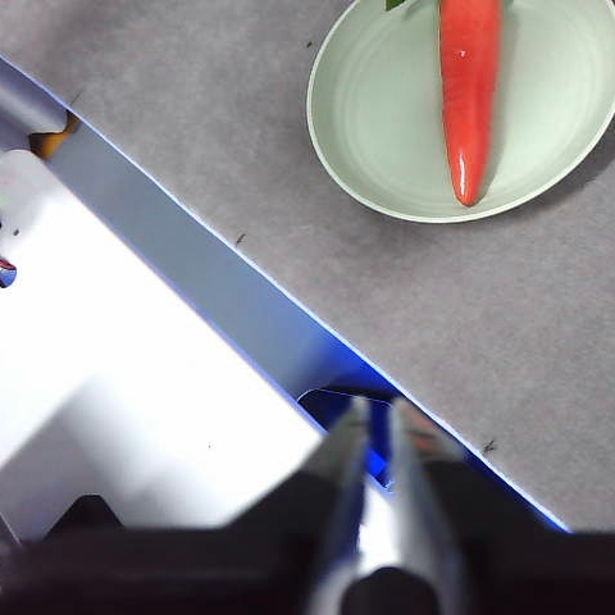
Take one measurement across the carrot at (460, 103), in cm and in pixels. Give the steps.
Actual span ≈ 3.0 cm
Edge pixels: (443, 103), (492, 103)
Span in the image = 492 - 443 = 49 px
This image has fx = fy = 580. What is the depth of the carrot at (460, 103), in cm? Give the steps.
Depth = focal length × actual span / span in the image = 580 × 3.0 / 49 = 35.5 cm
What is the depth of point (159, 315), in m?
0.40
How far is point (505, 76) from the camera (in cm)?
37.8
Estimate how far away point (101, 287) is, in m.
0.42
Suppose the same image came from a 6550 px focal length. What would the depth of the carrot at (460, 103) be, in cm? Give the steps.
Depth = focal length × actual span / span in the image = 6550 × 3.0 / 49 = 401.0 cm
